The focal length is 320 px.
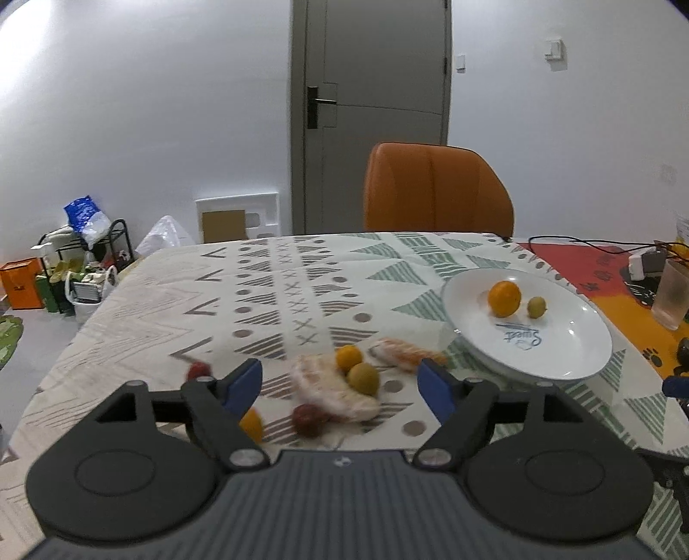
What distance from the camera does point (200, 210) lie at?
1.563 metres

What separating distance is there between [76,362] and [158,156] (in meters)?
1.563

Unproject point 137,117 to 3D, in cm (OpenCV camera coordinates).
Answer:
(-108.9, -90.8, 127.2)

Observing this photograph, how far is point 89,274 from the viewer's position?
1.280 metres

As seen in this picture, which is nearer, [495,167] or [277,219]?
[495,167]

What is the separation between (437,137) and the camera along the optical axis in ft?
5.364

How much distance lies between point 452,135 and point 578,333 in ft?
5.316

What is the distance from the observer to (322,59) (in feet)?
4.377

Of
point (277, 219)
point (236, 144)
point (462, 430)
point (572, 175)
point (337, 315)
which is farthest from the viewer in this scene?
point (277, 219)

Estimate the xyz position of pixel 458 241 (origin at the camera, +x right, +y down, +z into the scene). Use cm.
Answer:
(21.4, -8.4, 55.6)

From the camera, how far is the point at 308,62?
1332 mm

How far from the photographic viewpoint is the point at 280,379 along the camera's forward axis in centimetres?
26.7

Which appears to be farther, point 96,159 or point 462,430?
point 96,159

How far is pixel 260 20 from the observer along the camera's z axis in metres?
1.166

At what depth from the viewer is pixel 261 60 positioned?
1282 mm

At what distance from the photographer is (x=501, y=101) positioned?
1.124m

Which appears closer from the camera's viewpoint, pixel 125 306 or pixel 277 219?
pixel 125 306

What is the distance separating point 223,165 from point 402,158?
43.92 inches

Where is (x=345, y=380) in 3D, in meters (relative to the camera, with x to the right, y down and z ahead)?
(0.003, 0.077, 0.258)

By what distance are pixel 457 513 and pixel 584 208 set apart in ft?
3.778

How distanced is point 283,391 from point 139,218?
1.759 meters

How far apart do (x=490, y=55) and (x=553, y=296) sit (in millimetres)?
1388

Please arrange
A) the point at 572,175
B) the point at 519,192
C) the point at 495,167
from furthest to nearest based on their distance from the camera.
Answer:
the point at 495,167, the point at 519,192, the point at 572,175
